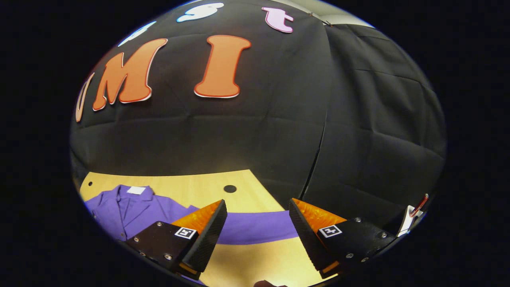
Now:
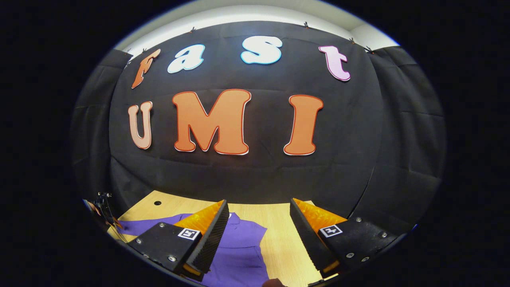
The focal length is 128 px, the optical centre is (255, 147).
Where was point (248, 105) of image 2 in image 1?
[162, 49]
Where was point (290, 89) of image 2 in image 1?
[212, 32]
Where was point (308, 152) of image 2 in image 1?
[230, 95]
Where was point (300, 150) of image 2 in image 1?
[217, 92]
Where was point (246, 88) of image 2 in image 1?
[166, 37]
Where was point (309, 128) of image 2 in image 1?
[230, 66]
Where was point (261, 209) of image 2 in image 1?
[182, 181]
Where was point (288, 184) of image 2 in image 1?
[208, 143]
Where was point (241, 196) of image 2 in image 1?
[156, 164]
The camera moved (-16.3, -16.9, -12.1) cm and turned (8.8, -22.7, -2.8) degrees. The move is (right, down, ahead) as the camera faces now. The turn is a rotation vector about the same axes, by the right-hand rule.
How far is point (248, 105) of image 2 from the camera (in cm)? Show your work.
Same point in image 1: (162, 49)
Lens distortion: too large to triangulate
Estimated depth ≈ 49.8 cm
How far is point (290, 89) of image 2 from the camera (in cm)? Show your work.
Same point in image 1: (212, 32)
Lens distortion: too large to triangulate
Estimated depth ≈ 48.5 cm
